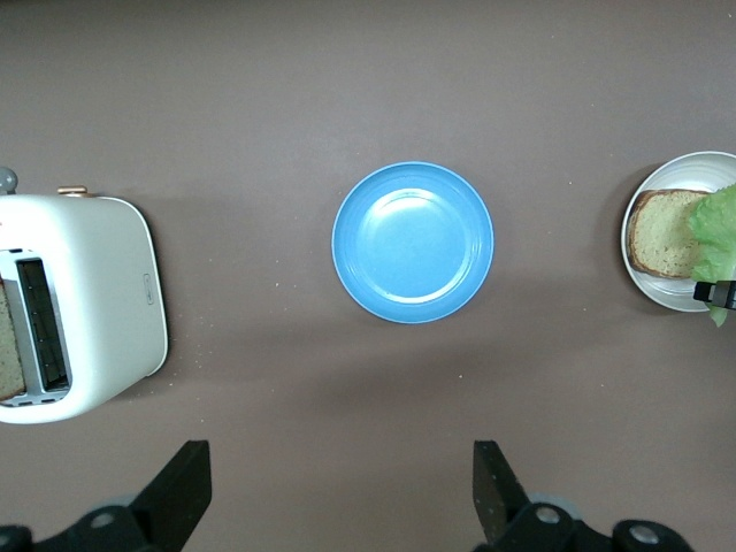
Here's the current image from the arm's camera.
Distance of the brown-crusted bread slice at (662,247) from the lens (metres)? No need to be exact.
0.55 m
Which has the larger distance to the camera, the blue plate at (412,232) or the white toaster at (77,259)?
the blue plate
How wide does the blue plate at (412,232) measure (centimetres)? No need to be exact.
20 cm
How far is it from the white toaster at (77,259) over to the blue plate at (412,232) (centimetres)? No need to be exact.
36 cm
